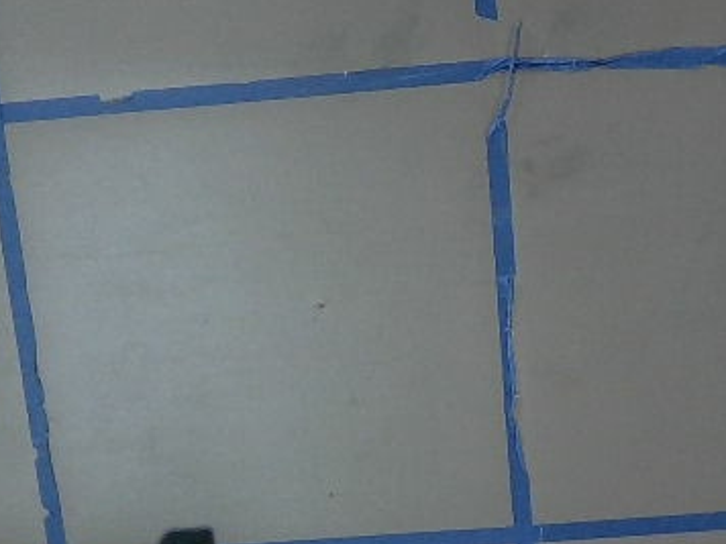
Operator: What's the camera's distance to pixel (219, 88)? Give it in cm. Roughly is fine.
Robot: About 45 centimeters.
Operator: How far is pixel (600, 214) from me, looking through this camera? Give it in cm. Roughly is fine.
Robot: It's about 45 centimeters away.
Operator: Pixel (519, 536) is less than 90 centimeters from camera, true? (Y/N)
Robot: Y.
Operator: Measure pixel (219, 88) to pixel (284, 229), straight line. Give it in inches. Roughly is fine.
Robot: Estimated: 3 inches.
